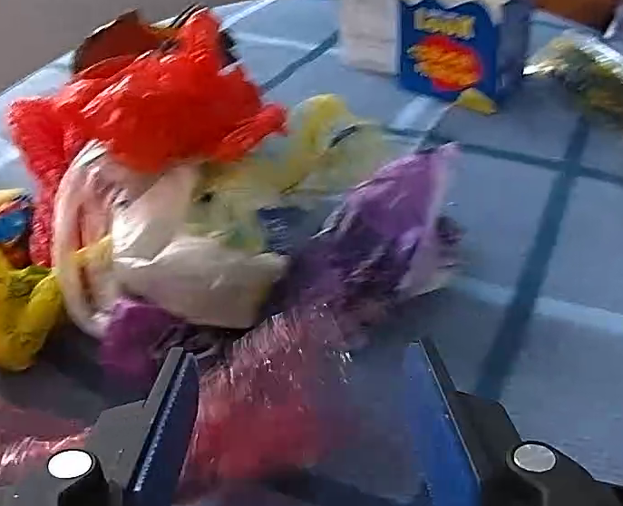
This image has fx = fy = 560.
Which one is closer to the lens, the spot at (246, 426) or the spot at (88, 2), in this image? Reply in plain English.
The spot at (246, 426) sits closer.
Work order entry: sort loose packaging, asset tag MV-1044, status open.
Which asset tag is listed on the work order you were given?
Asset tag MV-1044
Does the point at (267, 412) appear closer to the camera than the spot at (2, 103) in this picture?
yes
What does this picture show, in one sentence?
It shows my open gripper near a pile of colourful crumpled plastic on a blue checked surface, with a printed box in the background.
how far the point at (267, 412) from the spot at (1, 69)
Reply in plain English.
Approximately 152.8 cm.
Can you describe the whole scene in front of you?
A heap of crumpled plastic bags and wrappers in red, white, yellow and purple lies on a blue surface with a pattern of crossing light and dark lines. A blue box with yellow and red printing stands behind it, and a clear crinkly package is at the right edge. The two jaws of my gripper reach in from the bottom, with shiny reddish plastic near them.
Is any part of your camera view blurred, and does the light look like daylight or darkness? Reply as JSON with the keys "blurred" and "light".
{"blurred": true, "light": "daylight"}
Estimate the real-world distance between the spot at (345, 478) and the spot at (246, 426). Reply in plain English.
Estimated: 3.8 cm.
